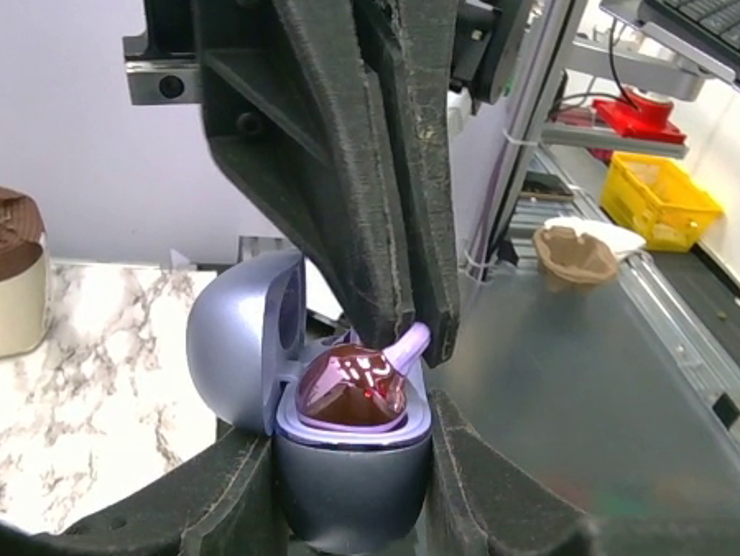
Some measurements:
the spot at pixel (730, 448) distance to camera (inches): 26
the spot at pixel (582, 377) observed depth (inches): 28
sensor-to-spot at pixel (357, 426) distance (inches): 4
